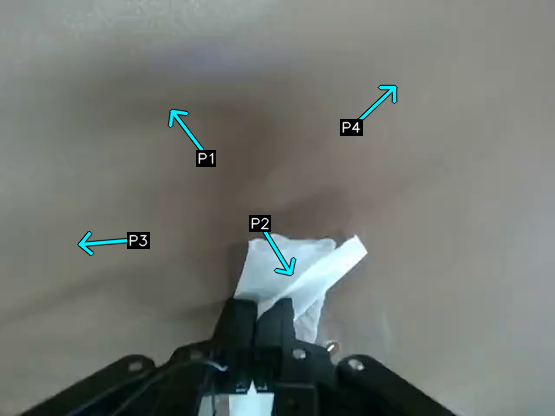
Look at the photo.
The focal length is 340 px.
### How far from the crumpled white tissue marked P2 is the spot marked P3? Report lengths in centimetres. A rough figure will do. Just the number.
9

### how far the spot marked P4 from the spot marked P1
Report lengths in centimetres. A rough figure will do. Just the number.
9

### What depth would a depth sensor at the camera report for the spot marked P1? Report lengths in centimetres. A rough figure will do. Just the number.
13

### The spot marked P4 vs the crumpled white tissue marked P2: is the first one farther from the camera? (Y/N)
N

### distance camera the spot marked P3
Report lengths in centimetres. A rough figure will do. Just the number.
14

